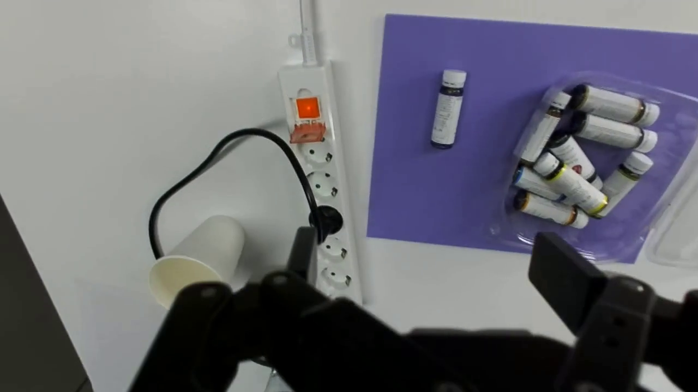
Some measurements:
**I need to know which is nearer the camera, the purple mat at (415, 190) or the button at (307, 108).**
The button

